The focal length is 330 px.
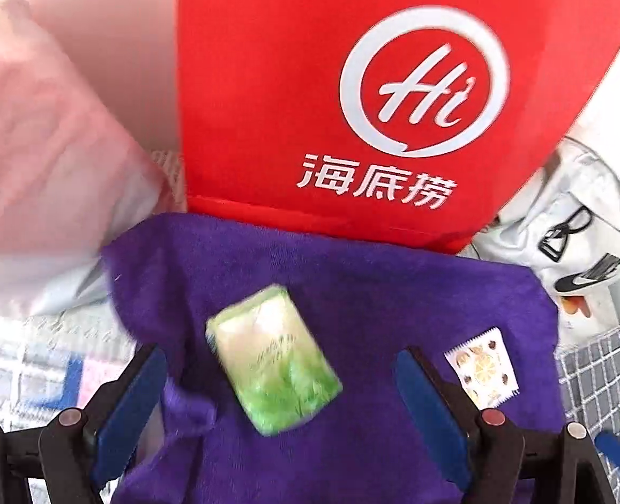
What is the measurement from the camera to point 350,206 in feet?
0.67

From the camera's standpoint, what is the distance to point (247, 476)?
158mm

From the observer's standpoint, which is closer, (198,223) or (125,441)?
(125,441)

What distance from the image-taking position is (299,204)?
20.2 centimetres

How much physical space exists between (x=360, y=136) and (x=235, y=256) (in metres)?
0.11

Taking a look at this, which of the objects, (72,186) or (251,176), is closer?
(72,186)

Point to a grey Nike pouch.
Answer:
(576, 237)

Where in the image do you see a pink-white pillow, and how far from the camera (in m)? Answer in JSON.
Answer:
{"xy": [19, 167], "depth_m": 0.090}

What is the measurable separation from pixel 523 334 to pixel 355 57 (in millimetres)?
273

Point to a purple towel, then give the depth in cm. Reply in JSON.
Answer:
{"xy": [341, 306], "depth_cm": 23.1}

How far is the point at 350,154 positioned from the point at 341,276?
0.09 m

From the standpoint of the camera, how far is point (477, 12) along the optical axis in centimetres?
9.6

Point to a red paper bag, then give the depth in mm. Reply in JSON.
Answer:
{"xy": [367, 65], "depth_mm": 122}

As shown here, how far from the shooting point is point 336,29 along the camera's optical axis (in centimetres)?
10.8

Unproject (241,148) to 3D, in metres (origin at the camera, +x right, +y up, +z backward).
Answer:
(-0.034, 0.054, -0.162)

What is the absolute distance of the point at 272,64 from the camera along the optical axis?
12.1 centimetres

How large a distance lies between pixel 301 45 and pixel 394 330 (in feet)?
0.65

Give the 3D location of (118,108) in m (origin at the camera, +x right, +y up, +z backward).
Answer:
(-0.146, 0.114, -0.206)

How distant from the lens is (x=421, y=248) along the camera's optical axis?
24.6 centimetres

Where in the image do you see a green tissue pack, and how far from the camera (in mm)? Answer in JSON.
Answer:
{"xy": [276, 360], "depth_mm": 177}

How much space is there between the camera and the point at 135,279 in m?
0.16

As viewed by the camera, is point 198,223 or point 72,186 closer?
point 72,186
